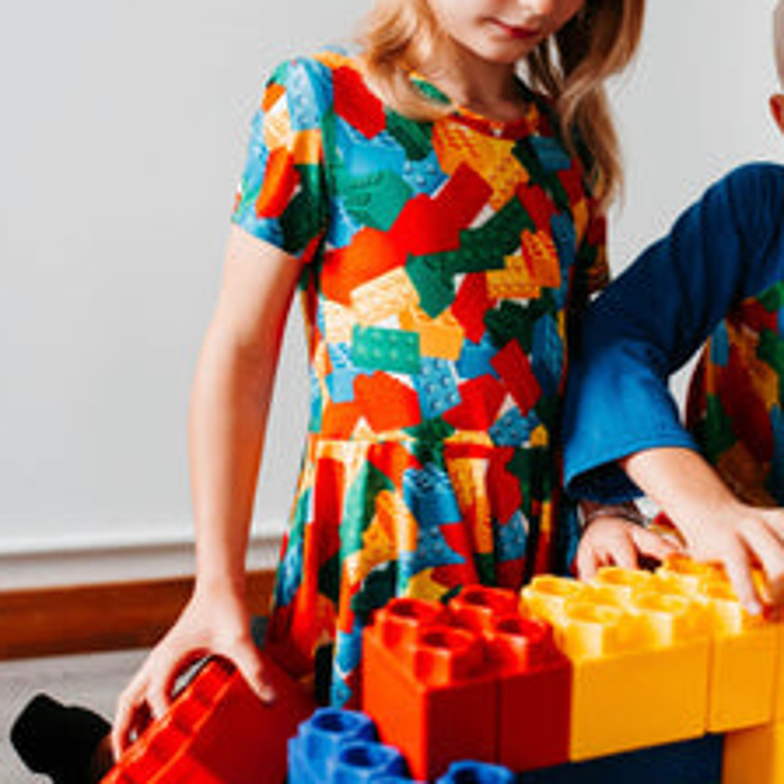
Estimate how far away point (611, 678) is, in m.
0.692
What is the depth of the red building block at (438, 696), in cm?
65.4
